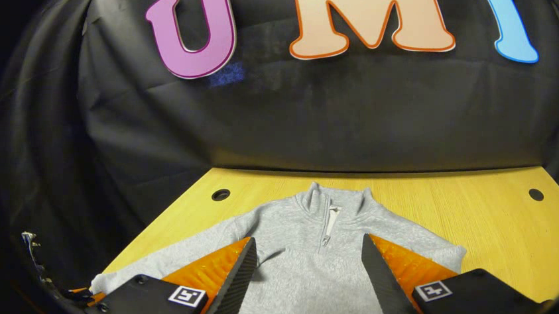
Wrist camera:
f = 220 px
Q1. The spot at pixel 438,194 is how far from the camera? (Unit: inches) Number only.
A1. 15.3

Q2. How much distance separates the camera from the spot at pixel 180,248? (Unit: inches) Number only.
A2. 15.4

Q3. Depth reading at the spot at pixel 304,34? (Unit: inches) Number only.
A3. 14.9

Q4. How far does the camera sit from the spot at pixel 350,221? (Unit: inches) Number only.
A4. 15.1

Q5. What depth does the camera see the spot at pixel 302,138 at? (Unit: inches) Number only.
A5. 20.6

